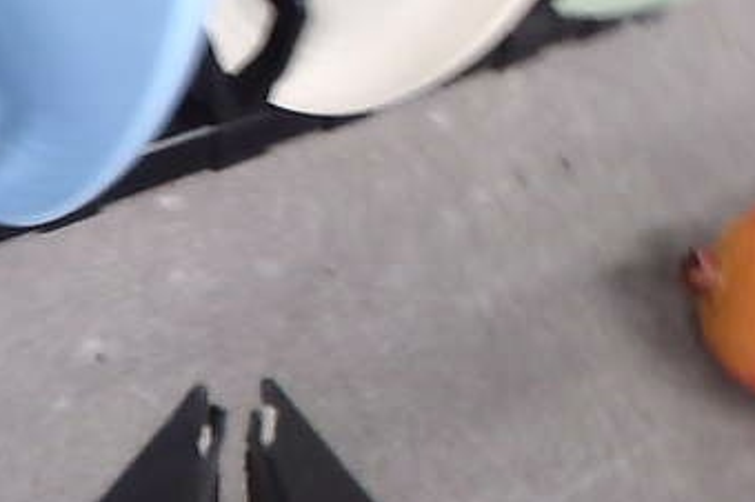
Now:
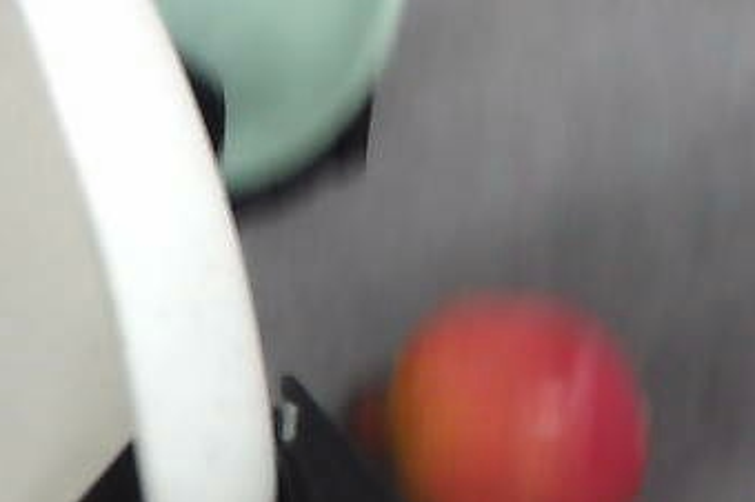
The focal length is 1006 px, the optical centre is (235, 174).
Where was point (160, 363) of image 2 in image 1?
moved
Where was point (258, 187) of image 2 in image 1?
[571, 24]
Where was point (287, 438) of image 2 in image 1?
on the gripper
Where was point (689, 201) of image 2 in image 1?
out of view
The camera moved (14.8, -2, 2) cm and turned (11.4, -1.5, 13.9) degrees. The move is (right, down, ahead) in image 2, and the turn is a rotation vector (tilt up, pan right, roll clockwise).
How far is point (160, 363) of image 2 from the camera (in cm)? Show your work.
Same point in image 1: it moved, so can't triangulate
Depth: about 8.3 cm
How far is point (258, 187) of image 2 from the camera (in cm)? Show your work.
Same point in image 1: (571, 24)
Lens distortion: small
Without the rotation = (571, 24) rotated by (-11.4, 1.5, -13.9) degrees = (573, 144)
Parallax in x = 573 - 258 = 315 px
Pixels from centre = 573 - 235 = 338 px
Depth = (focal length * move right - pixels from centre * move ahead) / parallax = (1006 * 14.8 - 338 * 2) / 315 = (14888.8 - 676) / 315 = 14212.8 / 315 = 45.1 cm
